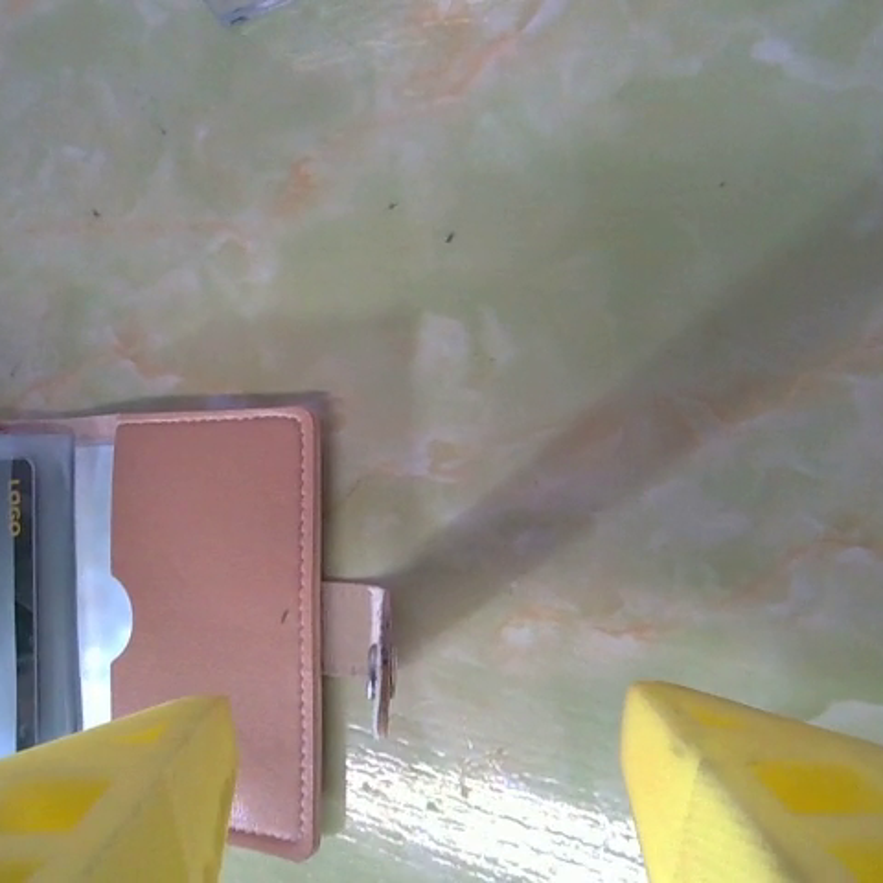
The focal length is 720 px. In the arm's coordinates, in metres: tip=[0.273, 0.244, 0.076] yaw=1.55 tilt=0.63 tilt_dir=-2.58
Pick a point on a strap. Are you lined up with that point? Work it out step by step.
Strap: at (359, 652)
Going straight down, the gripper lands at: (539, 635)
Error right in the picture: about -0.042 m
Error up in the picture: about -0.006 m
Picture right, in the arm's axes = (cos(yaw), sin(yaw)) = (cos(1.55), sin(1.55)) = (0.021, 1.000)
Picture up, in the arm's axes = (-sin(yaw), cos(yaw)) = (-1.000, 0.021)
Move = error right * picture right + error up * picture up = -0.042 * (0.021, 1.000) + (-0.006) * (-1.000, 0.021) = (0.005, -0.042) m
New position = tip + move = (0.273, 0.244) + (0.005, -0.042) = (0.278, 0.202) m
Length of the move = sqrt(0.005^2 + (-0.042)^2) = 0.042 m
Lined up (within 0.02 m)? 0.042 >= 0.02, so no
